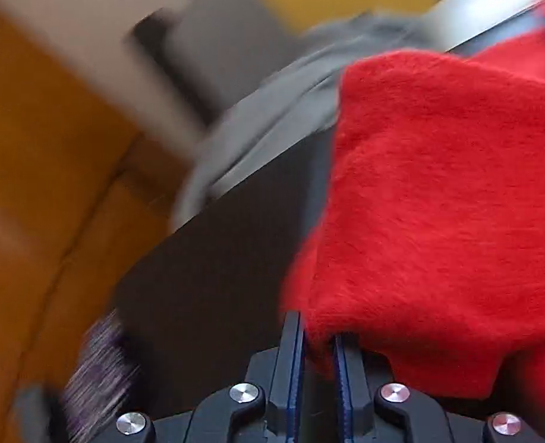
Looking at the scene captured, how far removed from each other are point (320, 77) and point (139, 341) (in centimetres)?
65.9

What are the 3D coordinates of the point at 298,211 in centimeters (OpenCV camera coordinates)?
(3.1, -1.2, 45.3)

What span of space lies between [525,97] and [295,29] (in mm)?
933

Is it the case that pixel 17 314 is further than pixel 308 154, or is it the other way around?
pixel 17 314

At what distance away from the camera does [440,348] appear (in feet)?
0.33

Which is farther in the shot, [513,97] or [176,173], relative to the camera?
[176,173]

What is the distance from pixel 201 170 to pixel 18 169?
0.72 meters

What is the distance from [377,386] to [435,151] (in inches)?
3.32

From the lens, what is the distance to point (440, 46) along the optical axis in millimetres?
631

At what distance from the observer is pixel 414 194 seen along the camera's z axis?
0.12 m

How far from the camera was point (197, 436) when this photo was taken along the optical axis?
6.3 centimetres

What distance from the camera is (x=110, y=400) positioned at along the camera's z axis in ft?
1.57

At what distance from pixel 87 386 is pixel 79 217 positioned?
2.728 ft

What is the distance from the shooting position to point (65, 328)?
103.6 cm

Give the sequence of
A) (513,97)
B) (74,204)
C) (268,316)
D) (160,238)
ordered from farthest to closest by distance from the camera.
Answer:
(160,238), (74,204), (268,316), (513,97)

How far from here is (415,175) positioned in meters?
0.12

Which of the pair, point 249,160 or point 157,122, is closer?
point 249,160

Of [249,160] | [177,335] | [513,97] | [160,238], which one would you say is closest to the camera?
[513,97]

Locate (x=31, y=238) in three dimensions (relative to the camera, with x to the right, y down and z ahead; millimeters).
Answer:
(-827, 54, 1052)

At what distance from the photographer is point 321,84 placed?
0.76 meters

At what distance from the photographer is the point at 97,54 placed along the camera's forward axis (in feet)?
4.40

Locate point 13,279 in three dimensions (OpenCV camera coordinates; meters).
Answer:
(-0.850, 0.181, 0.963)

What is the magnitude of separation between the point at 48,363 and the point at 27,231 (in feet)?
1.43
